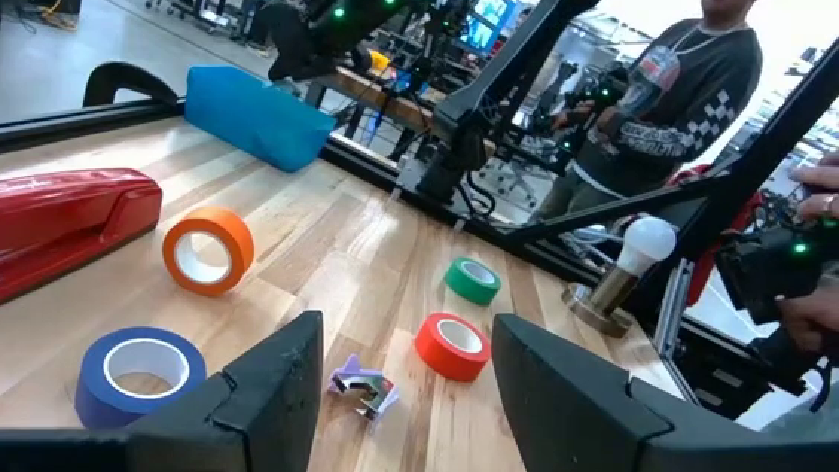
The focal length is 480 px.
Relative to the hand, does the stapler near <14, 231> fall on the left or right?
Left.

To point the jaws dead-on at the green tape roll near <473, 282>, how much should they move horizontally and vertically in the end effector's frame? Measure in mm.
109 millimeters right and 154 millimeters down.

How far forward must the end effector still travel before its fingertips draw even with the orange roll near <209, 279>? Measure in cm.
23.8 centimeters.

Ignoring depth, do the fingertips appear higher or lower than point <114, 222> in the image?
Lower.

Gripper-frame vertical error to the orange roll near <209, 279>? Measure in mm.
82 millimeters down.

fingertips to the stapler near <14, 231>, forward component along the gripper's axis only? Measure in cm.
16.1 centimeters.

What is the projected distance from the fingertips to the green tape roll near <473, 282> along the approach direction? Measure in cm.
40.5 centimeters.

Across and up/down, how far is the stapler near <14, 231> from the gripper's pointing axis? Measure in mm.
210 millimeters left and 22 millimeters down.

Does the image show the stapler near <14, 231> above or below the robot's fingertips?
Above.

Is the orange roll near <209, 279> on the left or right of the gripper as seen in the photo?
Left.

